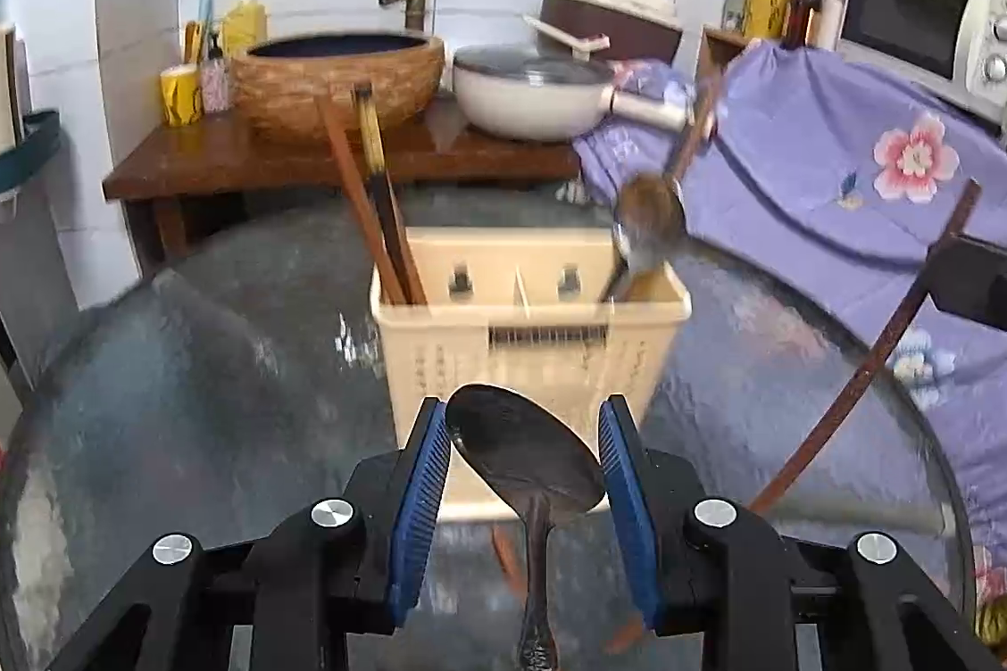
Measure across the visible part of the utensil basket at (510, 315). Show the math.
Physical size ~ 13.2 cm
Opposite edges: (381, 339), (671, 342)
Size in the image = sqrt((671 - 381)**2 + (342 - 339)**2) = 290 px
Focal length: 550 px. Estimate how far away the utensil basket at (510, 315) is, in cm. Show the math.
Depth = focal length * physical size / size in the image = 550 * 13.2 / 290 = 25.0 cm
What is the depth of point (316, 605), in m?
0.059
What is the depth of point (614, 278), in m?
0.300
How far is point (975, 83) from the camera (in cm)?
66.5
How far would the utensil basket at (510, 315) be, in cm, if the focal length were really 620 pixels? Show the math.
Depth = focal length * physical size / size in the image = 620 * 13.2 / 290 = 28.2 cm
